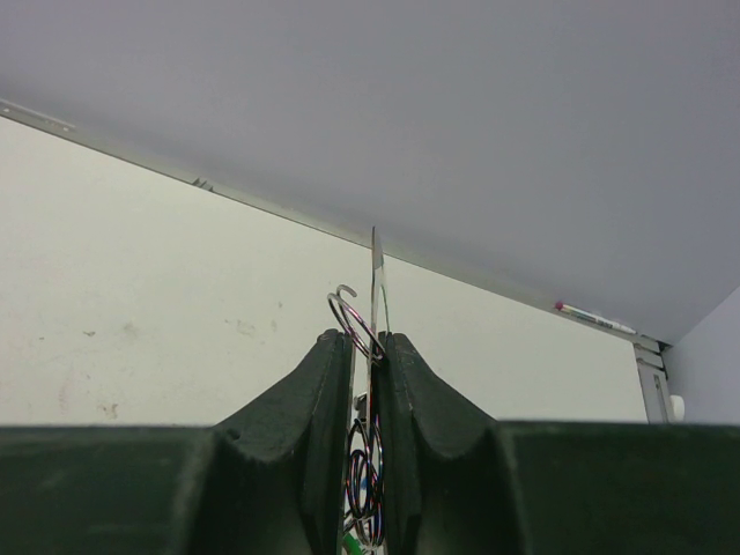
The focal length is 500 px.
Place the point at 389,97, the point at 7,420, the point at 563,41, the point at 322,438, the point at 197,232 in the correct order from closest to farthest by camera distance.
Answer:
the point at 322,438
the point at 7,420
the point at 563,41
the point at 389,97
the point at 197,232

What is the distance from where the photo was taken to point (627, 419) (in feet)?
2.053

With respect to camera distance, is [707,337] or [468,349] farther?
[707,337]

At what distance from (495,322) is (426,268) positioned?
0.440 feet

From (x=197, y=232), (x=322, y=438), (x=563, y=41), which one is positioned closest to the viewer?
(x=322, y=438)

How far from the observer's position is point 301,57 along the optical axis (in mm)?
612

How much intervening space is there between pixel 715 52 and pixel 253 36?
0.509 m

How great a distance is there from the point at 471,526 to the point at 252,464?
0.020 meters

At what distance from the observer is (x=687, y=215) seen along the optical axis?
62.5cm

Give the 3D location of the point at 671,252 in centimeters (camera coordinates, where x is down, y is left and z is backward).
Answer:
(-3.3, -40.4, -66.4)

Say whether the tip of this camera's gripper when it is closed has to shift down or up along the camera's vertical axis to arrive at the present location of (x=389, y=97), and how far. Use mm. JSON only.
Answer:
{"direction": "up", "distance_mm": 240}

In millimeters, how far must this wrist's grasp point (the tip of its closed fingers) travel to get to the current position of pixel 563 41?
511

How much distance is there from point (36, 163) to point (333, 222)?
1.365 ft

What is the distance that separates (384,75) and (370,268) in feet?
0.828

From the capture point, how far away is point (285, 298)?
0.626 metres

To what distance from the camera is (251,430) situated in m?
0.074

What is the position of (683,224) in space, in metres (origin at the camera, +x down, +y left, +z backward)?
(-0.067, -0.402, -0.634)

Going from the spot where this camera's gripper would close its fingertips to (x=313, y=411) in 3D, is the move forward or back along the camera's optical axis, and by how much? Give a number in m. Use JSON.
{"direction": "back", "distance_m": 0.066}

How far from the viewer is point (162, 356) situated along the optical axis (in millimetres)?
528

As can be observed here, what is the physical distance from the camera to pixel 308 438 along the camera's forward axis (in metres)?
0.070

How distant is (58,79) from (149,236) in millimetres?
301

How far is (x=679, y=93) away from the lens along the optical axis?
0.535 m

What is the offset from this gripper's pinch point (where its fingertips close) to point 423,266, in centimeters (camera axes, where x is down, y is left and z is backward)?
(-3.5, -8.3, -61.0)

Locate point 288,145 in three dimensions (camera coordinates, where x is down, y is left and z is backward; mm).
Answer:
(-185, 113, -701)

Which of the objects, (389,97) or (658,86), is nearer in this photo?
(658,86)

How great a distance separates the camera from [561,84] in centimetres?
56.0

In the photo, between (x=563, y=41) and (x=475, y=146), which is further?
(x=475, y=146)
